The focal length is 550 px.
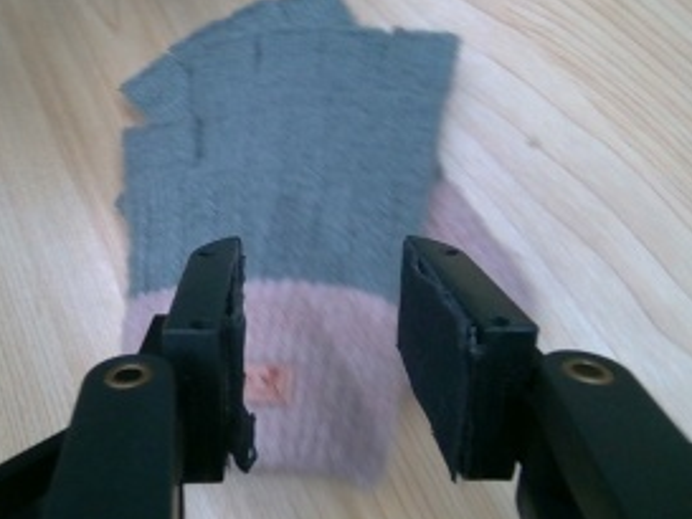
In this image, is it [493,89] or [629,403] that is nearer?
[629,403]

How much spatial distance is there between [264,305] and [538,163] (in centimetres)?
10.5

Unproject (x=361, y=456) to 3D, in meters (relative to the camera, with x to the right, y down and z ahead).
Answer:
(0.004, 0.060, 0.170)

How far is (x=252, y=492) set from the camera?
6.58 inches

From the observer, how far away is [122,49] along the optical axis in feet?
0.706

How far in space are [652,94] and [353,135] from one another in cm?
10.4

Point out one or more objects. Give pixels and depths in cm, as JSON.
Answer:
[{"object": "pink cuff", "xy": [323, 368], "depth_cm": 17.5}, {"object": "glove", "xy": [297, 155], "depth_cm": 19.0}]

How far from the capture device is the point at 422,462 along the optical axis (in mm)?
170

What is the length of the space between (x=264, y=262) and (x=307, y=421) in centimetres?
5.2

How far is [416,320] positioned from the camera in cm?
9.4

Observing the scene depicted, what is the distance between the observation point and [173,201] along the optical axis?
188mm

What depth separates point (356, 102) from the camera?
0.198m

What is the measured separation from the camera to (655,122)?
0.655 ft

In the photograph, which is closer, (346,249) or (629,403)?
(629,403)

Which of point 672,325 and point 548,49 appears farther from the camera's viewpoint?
point 548,49

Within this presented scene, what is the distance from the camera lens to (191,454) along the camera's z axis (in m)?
0.073

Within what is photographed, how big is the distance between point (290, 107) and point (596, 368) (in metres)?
0.151

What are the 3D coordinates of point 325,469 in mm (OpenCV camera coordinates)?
(-7, 64, 169)
